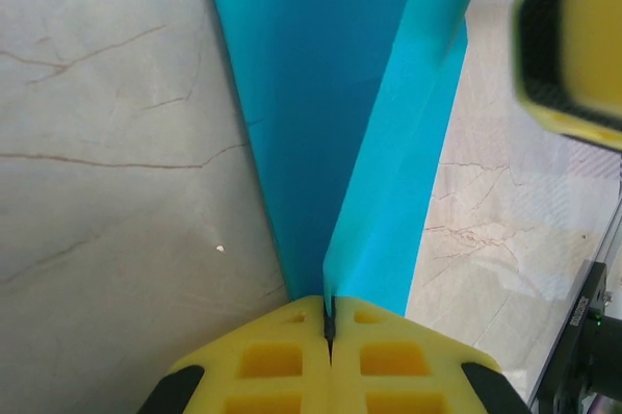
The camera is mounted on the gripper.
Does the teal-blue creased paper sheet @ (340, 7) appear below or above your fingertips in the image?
The teal-blue creased paper sheet @ (340, 7) appears above the fingertips in the image.
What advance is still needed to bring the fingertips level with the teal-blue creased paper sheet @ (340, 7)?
1.4 centimetres along the approach axis.
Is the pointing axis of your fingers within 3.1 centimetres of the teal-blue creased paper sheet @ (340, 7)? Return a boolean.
False
